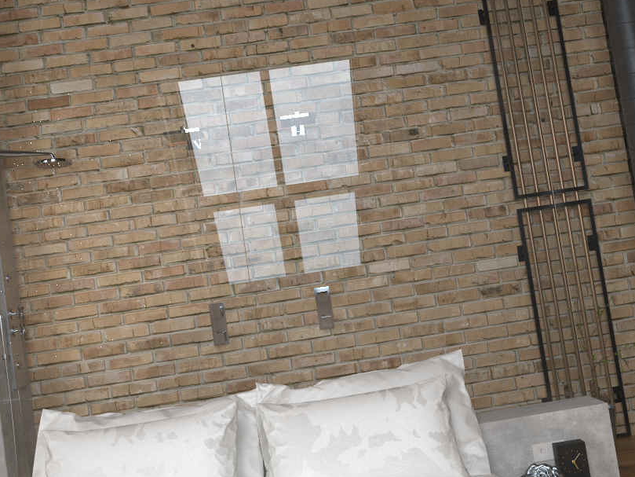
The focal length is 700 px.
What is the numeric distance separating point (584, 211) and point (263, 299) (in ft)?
7.04

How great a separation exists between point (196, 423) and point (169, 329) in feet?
2.07

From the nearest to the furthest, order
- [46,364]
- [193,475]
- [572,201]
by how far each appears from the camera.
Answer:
[193,475] < [46,364] < [572,201]

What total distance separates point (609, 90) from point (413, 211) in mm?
1950

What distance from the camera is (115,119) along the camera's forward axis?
3.12 metres

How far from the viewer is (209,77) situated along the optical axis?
3139 mm

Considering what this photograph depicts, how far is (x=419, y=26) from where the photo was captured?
317cm

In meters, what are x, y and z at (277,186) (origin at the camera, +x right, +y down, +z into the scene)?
(-0.18, -0.23, 3.11)

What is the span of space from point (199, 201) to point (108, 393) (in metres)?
0.92

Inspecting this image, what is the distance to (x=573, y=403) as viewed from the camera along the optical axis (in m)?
2.94

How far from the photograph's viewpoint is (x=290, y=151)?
3.12 metres

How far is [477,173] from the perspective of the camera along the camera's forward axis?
3.13 metres

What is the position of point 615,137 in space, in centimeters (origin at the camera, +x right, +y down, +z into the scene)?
(183, -62, 423)

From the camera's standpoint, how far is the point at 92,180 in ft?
10.2

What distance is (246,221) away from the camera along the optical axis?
3.09 meters

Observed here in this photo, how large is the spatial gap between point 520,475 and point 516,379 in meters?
0.42

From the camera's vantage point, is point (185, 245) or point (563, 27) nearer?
point (185, 245)

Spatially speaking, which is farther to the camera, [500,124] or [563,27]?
[563,27]

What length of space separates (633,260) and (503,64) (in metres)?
1.73

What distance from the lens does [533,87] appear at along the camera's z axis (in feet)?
10.4

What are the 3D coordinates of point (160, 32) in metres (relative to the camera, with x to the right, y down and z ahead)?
(-0.70, -0.92, 3.15)

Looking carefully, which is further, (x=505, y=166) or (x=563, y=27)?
(x=563, y=27)

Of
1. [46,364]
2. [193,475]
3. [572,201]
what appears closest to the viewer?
[193,475]
